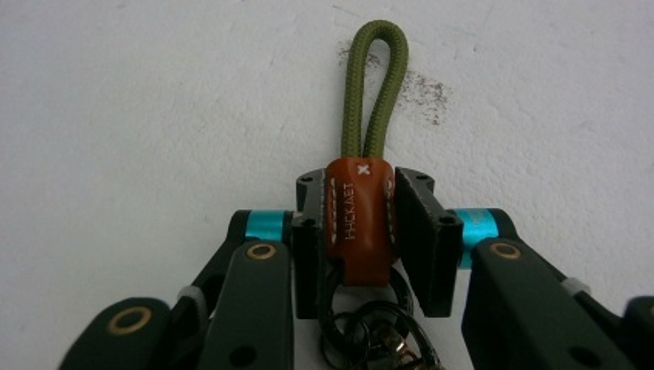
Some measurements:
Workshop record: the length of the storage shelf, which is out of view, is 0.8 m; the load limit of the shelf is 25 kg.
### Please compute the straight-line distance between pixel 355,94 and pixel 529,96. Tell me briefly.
Estimated: 7.5 cm.

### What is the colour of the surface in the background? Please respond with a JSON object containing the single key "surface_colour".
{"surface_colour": "white"}

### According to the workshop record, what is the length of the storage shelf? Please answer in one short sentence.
The length of the storage shelf is recorded as 0.8 m.

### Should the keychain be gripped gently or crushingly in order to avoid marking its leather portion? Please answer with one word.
Gently

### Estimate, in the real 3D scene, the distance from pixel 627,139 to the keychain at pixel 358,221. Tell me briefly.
roughly 11.5 cm

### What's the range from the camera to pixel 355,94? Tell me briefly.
Looks like 11.2 cm.

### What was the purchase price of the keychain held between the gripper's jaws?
The purchase price of the keychain cannot be determined from the photo.

